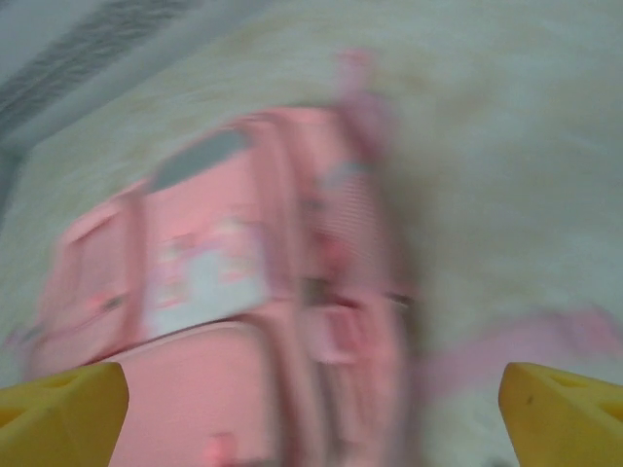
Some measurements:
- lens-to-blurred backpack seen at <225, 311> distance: 0.260 m
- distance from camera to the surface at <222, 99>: 0.465 m
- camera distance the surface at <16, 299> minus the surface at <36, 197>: -0.096 m
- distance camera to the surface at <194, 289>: 0.283 m
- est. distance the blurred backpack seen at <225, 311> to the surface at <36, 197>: 0.576 m
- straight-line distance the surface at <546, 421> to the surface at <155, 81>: 0.637 m
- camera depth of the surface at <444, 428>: 0.223 m
